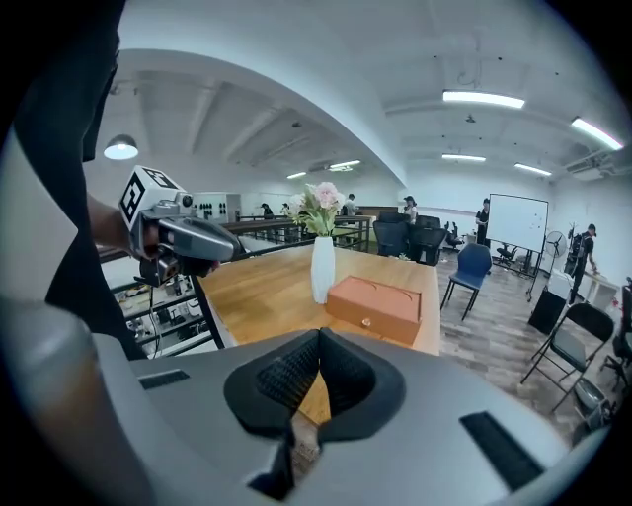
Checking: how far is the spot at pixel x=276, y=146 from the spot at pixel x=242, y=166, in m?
approximately 1.97 metres
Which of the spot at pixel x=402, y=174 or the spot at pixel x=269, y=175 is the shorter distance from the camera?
the spot at pixel x=402, y=174
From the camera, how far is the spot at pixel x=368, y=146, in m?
approximately 2.20 metres
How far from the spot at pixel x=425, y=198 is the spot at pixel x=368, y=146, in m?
approximately 4.06 metres
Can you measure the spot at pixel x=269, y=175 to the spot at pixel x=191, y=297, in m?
approximately 6.18 metres
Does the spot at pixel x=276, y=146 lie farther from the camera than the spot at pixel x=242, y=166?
nope
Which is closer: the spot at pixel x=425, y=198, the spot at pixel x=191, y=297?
the spot at pixel x=191, y=297
